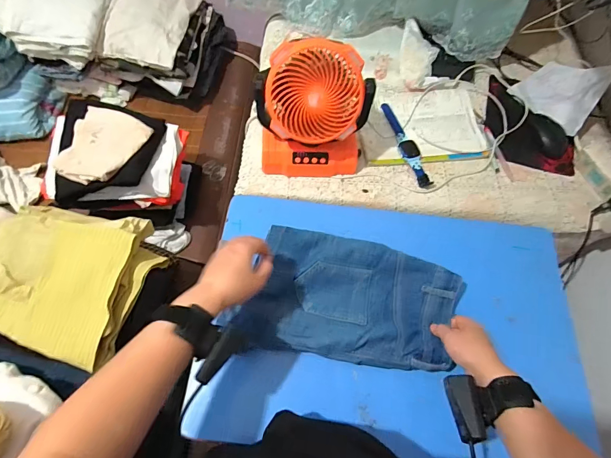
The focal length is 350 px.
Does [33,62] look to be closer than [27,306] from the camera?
No

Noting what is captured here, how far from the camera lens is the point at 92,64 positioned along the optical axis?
1044 mm

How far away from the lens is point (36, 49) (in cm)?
101.0

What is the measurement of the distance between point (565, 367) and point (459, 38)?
0.705 metres

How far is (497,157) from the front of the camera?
75.1 cm

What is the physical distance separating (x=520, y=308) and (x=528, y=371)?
0.329ft

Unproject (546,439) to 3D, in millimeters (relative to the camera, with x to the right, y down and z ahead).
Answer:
(239, 209, 346)

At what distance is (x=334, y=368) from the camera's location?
53.5cm

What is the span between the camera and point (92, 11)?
98.8 centimetres

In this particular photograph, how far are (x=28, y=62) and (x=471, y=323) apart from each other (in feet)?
4.709

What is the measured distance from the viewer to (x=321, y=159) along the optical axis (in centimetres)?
67.5

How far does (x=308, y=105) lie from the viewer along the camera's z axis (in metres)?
0.567

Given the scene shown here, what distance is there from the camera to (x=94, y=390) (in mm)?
294

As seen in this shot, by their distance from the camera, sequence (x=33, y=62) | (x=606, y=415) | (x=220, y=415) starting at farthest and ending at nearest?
1. (x=33, y=62)
2. (x=606, y=415)
3. (x=220, y=415)

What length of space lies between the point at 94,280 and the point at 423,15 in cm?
85.4

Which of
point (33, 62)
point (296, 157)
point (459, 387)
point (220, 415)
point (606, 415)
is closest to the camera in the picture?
point (459, 387)

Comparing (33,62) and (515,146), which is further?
(33,62)

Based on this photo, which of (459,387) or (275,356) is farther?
(275,356)

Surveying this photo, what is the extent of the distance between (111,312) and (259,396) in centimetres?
25.5

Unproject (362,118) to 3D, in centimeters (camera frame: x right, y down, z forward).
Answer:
(10.0, -19.4, 61.3)

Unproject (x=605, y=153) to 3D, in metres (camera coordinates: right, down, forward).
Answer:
(0.608, -0.154, 0.706)

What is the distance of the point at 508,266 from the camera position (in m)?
0.628

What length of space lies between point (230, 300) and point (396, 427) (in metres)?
0.310
